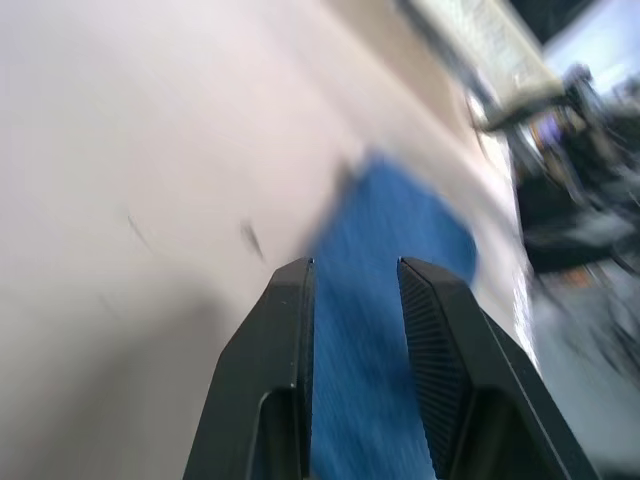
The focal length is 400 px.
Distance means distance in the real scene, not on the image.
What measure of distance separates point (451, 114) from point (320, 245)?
0.973 ft

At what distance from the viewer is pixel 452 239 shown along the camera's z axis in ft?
0.647

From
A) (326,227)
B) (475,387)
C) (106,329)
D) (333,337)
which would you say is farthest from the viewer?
(326,227)

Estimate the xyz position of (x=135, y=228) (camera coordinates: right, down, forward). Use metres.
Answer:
(-0.050, -0.003, 0.106)

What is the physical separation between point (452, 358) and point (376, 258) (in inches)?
3.47

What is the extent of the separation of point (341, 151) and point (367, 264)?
0.083 metres

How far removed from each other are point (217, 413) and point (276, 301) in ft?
0.072

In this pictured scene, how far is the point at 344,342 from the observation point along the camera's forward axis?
0.391ft

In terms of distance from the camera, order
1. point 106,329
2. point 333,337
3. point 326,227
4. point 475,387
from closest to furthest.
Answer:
point 475,387
point 106,329
point 333,337
point 326,227

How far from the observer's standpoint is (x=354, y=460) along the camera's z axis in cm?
10.0

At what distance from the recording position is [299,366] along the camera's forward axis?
0.199 ft

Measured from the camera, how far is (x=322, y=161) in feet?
0.622

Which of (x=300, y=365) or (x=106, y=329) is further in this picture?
(x=106, y=329)

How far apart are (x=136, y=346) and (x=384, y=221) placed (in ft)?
0.360

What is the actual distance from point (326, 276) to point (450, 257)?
8.5 centimetres

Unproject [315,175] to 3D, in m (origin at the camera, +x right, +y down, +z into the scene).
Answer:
(-0.002, -0.029, 0.179)

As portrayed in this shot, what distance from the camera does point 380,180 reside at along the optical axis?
0.613 feet

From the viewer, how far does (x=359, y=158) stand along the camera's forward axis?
21.7cm

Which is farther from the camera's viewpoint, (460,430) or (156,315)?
(156,315)

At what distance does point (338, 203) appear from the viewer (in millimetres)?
178

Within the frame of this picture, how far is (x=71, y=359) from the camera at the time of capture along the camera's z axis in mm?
83

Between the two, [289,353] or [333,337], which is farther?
[333,337]

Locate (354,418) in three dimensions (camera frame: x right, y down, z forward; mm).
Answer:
(10, 49, 107)
